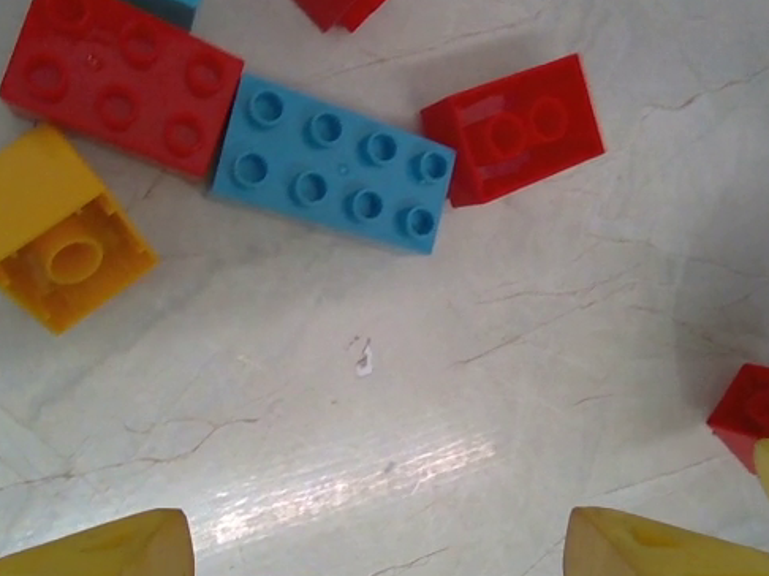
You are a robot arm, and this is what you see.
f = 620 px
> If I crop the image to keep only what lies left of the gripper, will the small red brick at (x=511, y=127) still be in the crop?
no
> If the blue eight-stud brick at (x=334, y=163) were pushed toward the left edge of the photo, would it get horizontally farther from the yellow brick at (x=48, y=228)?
no
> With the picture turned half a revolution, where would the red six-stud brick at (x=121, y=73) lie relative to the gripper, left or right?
right
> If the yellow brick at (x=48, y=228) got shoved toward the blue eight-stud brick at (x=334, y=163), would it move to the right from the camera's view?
yes
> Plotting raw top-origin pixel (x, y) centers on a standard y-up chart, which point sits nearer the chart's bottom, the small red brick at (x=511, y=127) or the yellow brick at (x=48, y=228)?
the small red brick
